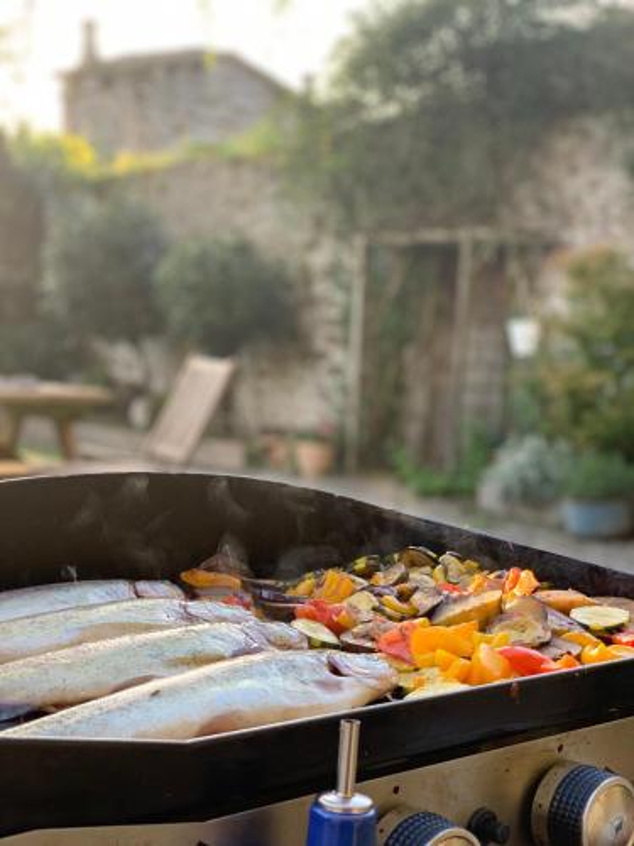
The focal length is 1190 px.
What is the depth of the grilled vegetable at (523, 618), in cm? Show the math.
Edge pixels: (487, 629), (551, 630)
Real size ≈ 10.4 cm
Apparent size = √((551 − 487)² + (630 − 629)²) = 64 px
Depth = focal length × real size ÷ apparent size = 1190 × 10.4 ÷ 64 = 193.4 cm
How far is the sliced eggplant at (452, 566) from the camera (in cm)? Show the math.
Edge pixels: (452, 553), (452, 583)
Real size ≈ 5.8 cm
Apparent size = 583 − 553 = 30 px
Depth = focal length × real size ÷ apparent size = 1190 × 5.8 ÷ 30 = 230.1 cm
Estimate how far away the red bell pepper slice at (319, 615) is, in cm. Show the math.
Edge pixels: (297, 606), (348, 626)
Real size ≈ 9.5 cm
Apparent size = √((348 − 297)² + (626 − 606)²) = 55 px
Depth = focal length × real size ÷ apparent size = 1190 × 9.5 ÷ 55 = 205.5 cm
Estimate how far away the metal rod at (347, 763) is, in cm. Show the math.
Edge pixels: (350, 718), (345, 797)
Real size ≈ 8.3 cm
Apparent size = √((350 − 345)² + (797 − 718)²) = 79 px
Depth = focal length × real size ÷ apparent size = 1190 × 8.3 ÷ 79 = 125.0 cm
